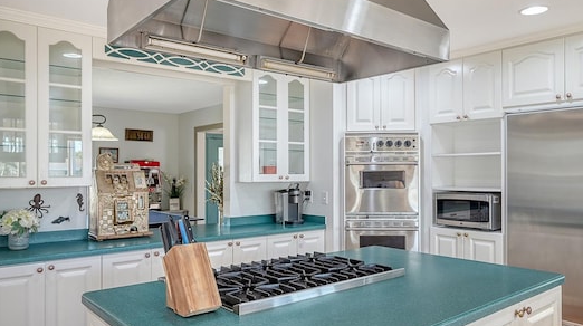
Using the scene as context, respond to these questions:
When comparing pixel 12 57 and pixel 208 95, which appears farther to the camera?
pixel 208 95

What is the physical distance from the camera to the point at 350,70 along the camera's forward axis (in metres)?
2.20

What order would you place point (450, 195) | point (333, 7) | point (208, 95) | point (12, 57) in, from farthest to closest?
point (208, 95) > point (450, 195) > point (12, 57) > point (333, 7)

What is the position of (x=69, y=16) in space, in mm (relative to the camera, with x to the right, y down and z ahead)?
(-1459, -969, 3057)

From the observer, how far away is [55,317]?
2847 mm

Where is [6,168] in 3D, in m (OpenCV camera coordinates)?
(-1.81, 0.03, 2.96)

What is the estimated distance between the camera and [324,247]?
4.06m

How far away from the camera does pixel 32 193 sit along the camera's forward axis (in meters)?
3.26

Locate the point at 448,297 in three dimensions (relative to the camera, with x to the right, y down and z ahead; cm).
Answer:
(59, 51, 166)

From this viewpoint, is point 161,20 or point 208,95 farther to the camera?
point 208,95

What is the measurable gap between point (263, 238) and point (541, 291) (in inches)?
89.0

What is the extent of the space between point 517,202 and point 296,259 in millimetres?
2096

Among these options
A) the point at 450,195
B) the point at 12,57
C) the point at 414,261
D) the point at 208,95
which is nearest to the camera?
the point at 414,261

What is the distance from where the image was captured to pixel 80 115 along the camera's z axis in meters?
3.23

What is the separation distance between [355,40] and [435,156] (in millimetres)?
2283

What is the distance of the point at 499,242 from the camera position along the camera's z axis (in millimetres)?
3465

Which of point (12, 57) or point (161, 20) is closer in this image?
point (161, 20)

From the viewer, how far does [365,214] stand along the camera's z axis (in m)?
3.89

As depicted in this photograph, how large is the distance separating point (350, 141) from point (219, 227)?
1.38 meters

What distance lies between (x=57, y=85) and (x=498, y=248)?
136 inches

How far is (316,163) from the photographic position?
419 centimetres

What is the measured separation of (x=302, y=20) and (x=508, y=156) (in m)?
2.72

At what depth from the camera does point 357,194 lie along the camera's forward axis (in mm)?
3905
